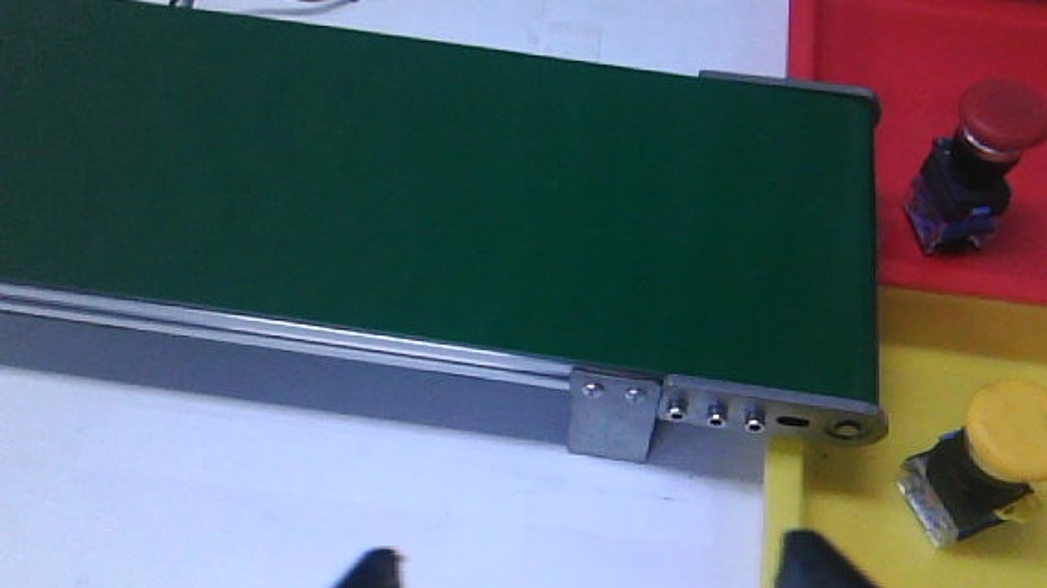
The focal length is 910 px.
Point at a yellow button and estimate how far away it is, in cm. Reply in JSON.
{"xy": [1022, 430], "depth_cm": 31.5}
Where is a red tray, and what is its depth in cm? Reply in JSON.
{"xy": [907, 19], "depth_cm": 52.2}
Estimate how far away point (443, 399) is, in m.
0.396
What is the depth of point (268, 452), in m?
0.380
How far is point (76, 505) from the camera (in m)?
0.365
